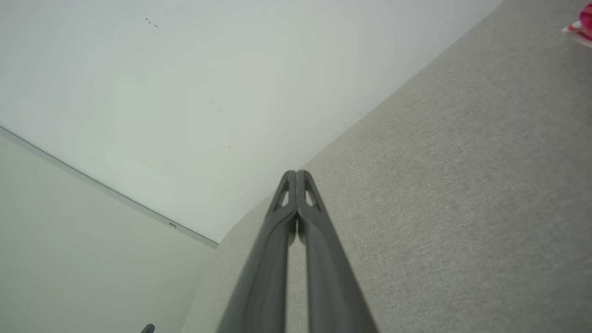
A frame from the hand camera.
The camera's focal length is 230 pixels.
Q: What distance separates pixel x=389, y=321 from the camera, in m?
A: Roughly 0.187 m
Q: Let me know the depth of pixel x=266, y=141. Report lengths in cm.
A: Roughly 72.5 cm
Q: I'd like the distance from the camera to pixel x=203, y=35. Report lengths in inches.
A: Roughly 21.8 in
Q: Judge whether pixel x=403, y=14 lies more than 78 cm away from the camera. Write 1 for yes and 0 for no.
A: 0
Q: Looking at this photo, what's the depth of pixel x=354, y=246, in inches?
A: Roughly 10.2 in
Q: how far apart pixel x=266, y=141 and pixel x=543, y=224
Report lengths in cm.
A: Roughly 64.8 cm
